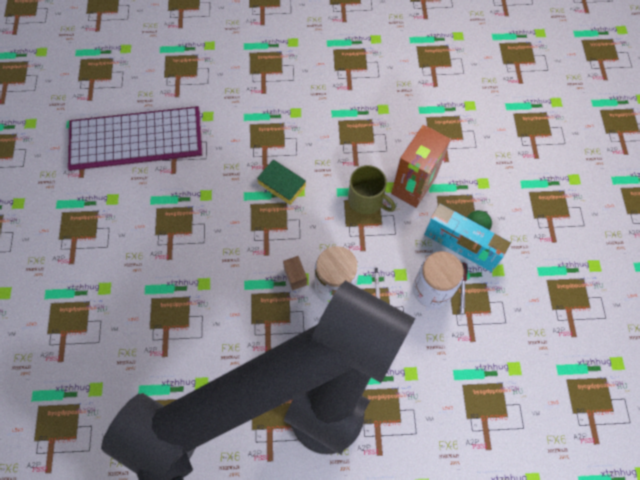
what depth is the box at [466, 238] at
Don't use digits.
one hundred twenty-one centimetres
How far does the jar at [334, 271] lie from the point of view of this shot? Don't use digits.
one hundred thirteen centimetres
How far into the scene is point [619, 207], counting from the camera? Don't use digits.
one hundred thirty-four centimetres
Based on this photo, what's the distance between the jar at [334, 271] and the sponge at [281, 181]? Don't use digits.
twenty-nine centimetres
